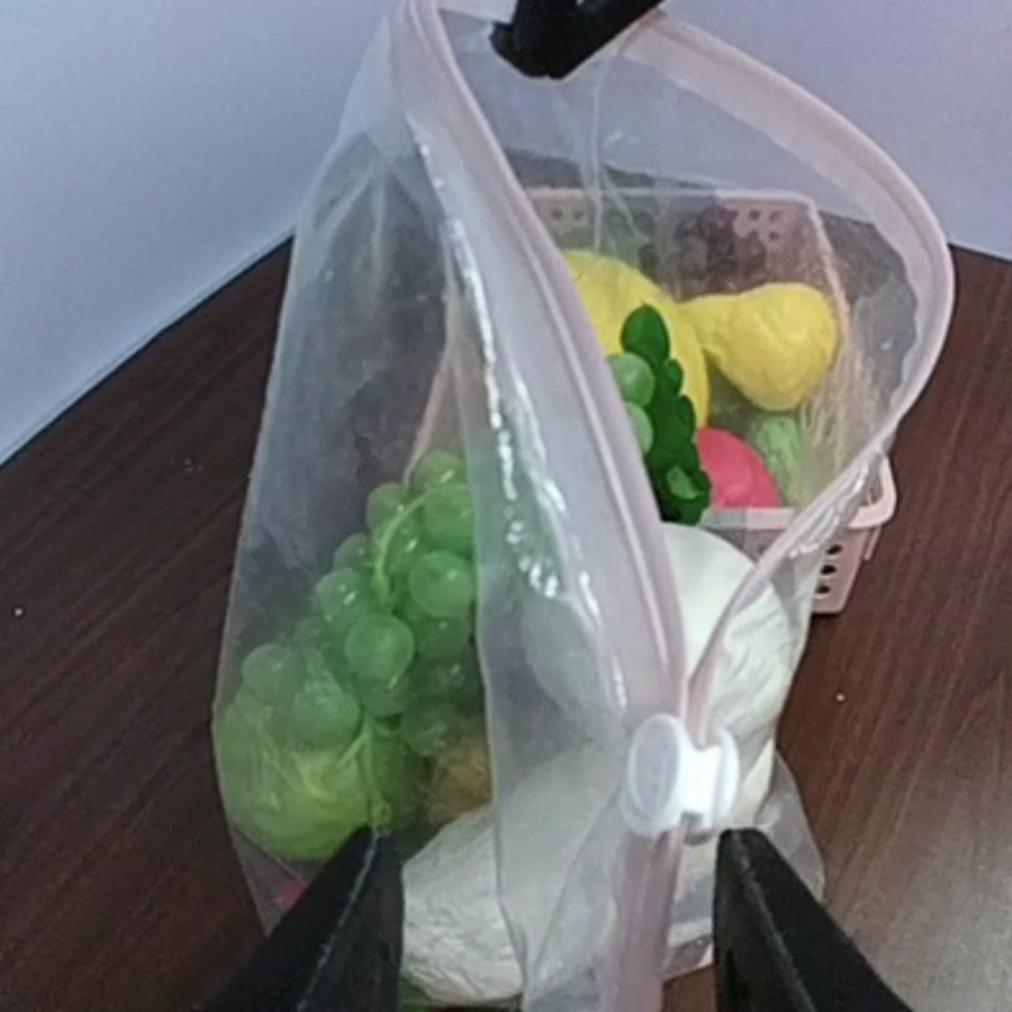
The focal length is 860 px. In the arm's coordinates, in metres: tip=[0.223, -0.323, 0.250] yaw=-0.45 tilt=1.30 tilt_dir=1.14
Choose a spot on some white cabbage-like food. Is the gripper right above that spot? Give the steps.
White cabbage-like food: pixel (461, 954)
Spot straight below the gripper: below the image
Offset right in the image ≈ -0.037 m
Offset up in the image ≈ 0.024 m
Image right, in the arm's axes = (cos(yaw), sin(yaw)) = (cos(-0.45), sin(-0.45)) = (0.900, -0.435)
Image up, in the arm's axes = (-sin(yaw), cos(yaw)) = (0.435, 0.900)
Move = offset right · image right + offset up · image up = -0.037 · (0.900, -0.435) + 0.024 · (0.435, 0.900) = (-0.023, 0.038) m
New position = tip + move = (0.223, -0.323) + (-0.023, 0.038) = (0.200, -0.285) m
Distance to move = √((-0.023)² + 0.038²) = 0.044 m
Lined up (within 0.02 m)? 0.044 ≥ 0.02, so no
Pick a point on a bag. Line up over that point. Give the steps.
Bag: pixel (489, 319)
Spot straight below the gripper: below the image
Offset right in the image ≈ -0.006 m
Offset up in the image ≈ 0.060 m
Image right, in the arm's axes = (cos(yaw), sin(yaw)) = (cos(-0.45), sin(-0.45)) = (0.900, -0.435)
Image up, in the arm's axes = (-sin(yaw), cos(yaw)) = (0.435, 0.900)
Move = offset right · image right + offset up · image up = -0.006 · (0.900, -0.435) + 0.060 · (0.435, 0.900) = (0.021, 0.057) m
New position = tip + move = (0.223, -0.323) + (0.021, 0.057) = (0.244, -0.266) m
Distance to move = √(0.021² + 0.057²) = 0.061 m
Already lined up (within 0.02 m)? 0.061 ≥ 0.02, so no
